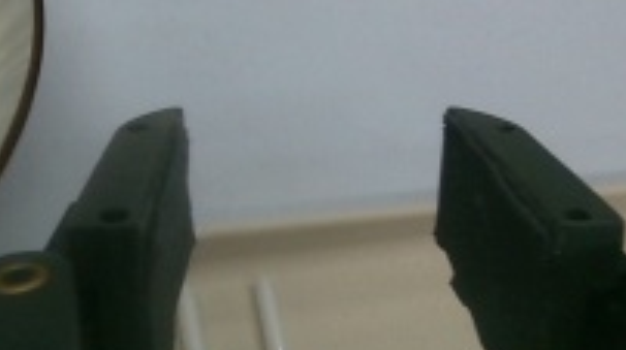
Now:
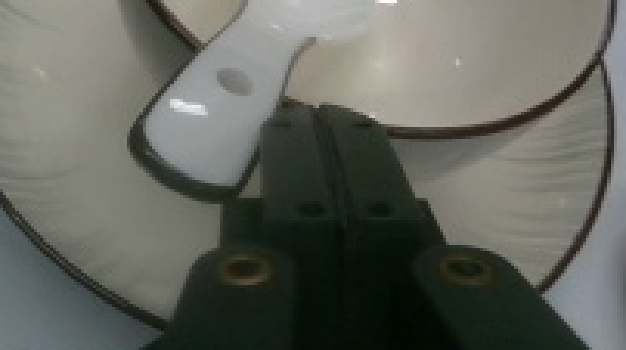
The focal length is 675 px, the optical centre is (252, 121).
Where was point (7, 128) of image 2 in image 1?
out of view
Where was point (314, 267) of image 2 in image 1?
on the gripper
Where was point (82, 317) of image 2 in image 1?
out of view
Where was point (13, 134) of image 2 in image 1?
out of view
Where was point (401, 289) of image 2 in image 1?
on the gripper
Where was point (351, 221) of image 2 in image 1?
on the gripper
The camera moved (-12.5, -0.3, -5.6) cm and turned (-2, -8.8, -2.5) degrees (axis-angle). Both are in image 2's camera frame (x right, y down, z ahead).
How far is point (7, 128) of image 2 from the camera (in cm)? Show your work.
Same point in image 1: out of view, so can't triangulate
Estimated depth: about 16.5 cm
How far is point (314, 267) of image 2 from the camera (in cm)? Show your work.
Same point in image 1: it moves with the camera, so can't triangulate
Estimated depth: about 7.9 cm
